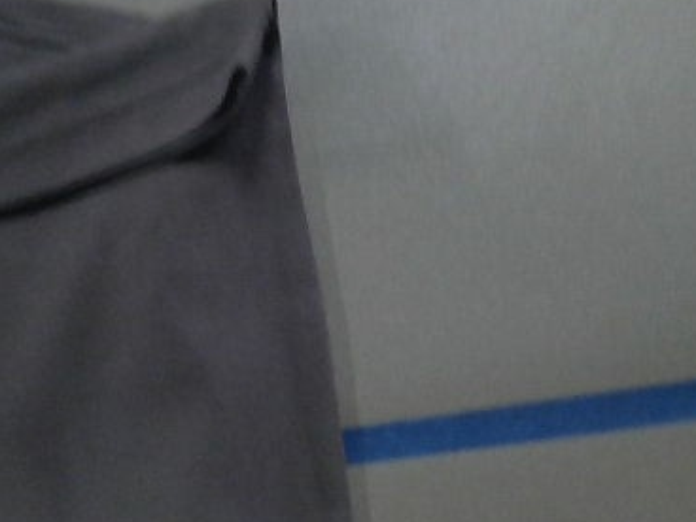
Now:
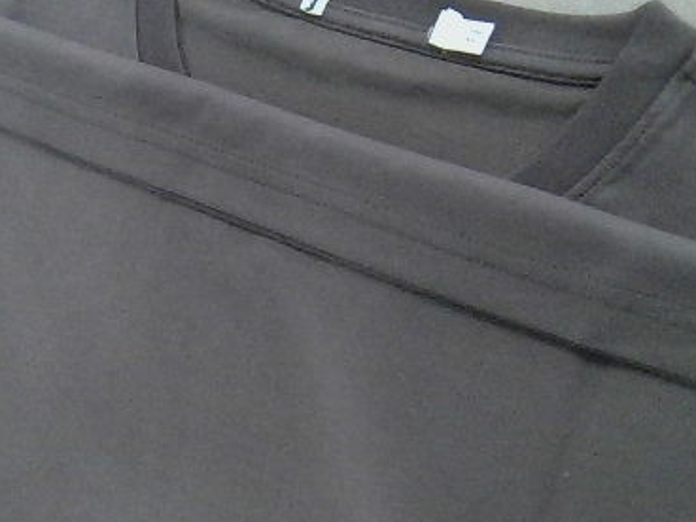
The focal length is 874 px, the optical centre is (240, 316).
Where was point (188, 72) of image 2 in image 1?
out of view
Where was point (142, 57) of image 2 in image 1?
out of view
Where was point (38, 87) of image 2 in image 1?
out of view
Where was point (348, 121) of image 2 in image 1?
out of view
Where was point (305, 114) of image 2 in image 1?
out of view
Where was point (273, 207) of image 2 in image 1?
out of view
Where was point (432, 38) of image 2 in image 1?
out of view
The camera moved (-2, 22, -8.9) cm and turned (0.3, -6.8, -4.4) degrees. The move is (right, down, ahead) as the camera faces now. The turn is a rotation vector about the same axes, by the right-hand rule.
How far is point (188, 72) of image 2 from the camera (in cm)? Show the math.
Same point in image 1: out of view, so can't triangulate
Depth ~ 32.8 cm
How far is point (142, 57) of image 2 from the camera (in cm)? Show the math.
Same point in image 1: out of view, so can't triangulate
Depth ~ 33.2 cm
